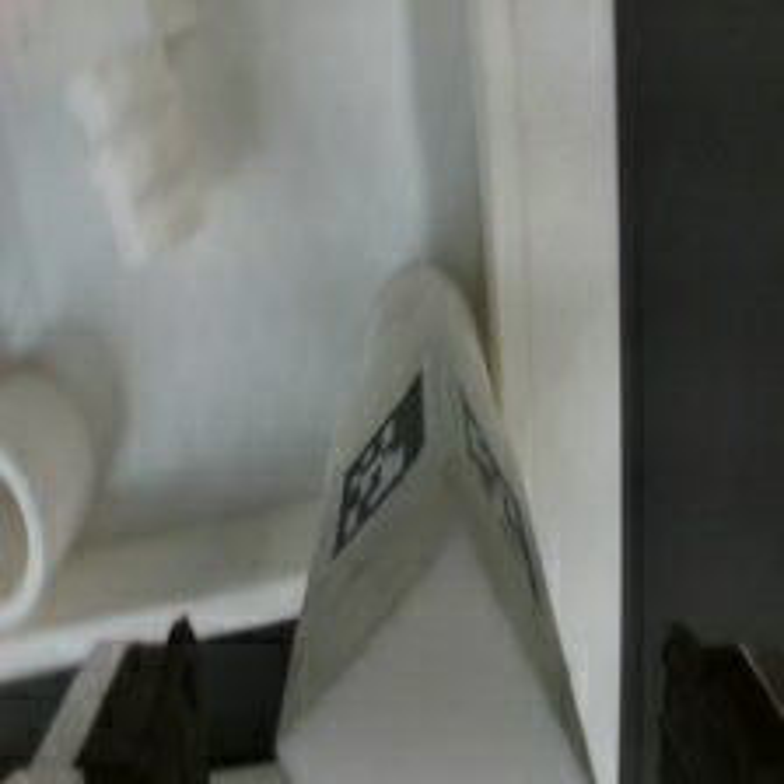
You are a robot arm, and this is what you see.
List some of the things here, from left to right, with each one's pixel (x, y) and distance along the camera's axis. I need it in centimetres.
white plastic part: [47, 470], 14.8 cm
white plastic part: [131, 110], 12.0 cm
white plastic part: [428, 649], 6.7 cm

